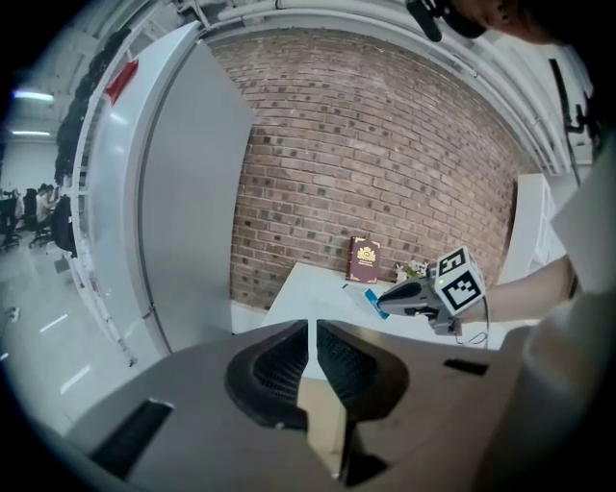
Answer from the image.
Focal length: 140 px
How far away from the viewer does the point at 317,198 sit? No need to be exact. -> 73 centimetres.
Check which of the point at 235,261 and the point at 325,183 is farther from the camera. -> The point at 235,261.
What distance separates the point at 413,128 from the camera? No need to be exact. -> 59 centimetres.
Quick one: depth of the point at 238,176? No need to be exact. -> 64 centimetres.
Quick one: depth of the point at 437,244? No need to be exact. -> 72 centimetres.
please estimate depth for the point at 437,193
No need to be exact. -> 66 centimetres.
